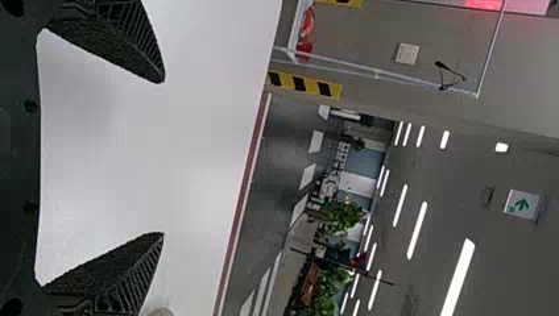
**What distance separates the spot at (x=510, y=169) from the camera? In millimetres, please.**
It's about 3130 millimetres away.

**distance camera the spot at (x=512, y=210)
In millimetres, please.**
About 2521 millimetres from the camera.

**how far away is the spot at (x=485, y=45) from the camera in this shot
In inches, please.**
I'd say 68.3 inches.

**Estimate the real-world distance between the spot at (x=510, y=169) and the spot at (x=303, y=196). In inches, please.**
The distance is about 200.0 inches.

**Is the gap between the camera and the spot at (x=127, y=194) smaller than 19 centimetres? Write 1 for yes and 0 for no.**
0

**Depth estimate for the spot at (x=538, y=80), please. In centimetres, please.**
It's about 167.0 centimetres away.

